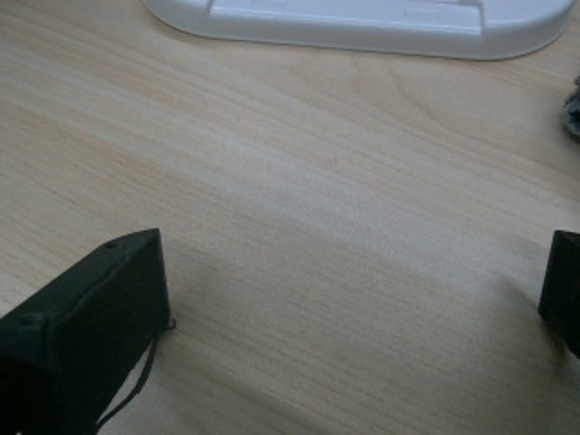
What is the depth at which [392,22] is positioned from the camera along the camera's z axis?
13.0 centimetres

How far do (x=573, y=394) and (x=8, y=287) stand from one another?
5.55 inches

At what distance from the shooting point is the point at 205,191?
0.116m

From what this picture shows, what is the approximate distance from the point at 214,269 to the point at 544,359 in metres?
0.084

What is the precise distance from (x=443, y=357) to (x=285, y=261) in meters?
0.045

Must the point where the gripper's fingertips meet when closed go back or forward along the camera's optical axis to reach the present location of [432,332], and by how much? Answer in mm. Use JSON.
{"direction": "back", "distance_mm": 18}

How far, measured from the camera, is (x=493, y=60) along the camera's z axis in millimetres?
133

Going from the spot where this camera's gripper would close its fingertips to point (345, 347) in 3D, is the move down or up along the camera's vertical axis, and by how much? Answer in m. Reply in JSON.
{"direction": "down", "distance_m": 0.022}

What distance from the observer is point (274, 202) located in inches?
4.44

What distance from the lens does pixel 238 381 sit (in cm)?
9.2

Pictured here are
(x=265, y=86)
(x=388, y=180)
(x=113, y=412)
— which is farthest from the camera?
(x=265, y=86)

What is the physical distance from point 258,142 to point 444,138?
58 millimetres

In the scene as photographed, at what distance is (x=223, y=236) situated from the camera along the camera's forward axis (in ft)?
0.358

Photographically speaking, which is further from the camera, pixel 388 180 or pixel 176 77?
pixel 176 77

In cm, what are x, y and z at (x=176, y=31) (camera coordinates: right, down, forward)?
(-4.2, -6.9, 14.9)

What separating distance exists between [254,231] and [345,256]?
2.6 centimetres

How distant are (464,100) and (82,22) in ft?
0.471

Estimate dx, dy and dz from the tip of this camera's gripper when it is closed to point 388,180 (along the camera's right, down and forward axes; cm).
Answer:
(1.2, -1.9, 0.2)

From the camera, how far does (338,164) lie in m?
0.117

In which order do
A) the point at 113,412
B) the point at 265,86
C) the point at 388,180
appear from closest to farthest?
1. the point at 113,412
2. the point at 388,180
3. the point at 265,86

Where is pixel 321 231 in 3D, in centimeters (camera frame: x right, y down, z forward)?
(0.9, 0.4, 10.8)

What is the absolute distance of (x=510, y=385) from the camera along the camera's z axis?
86 millimetres

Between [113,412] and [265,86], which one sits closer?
[113,412]

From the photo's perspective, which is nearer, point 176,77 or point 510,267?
point 510,267

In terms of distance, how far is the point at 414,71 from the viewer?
13.2 centimetres

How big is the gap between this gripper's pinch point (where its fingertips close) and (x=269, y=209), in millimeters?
25

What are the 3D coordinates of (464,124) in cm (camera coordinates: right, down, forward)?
(5.6, -3.0, 12.1)
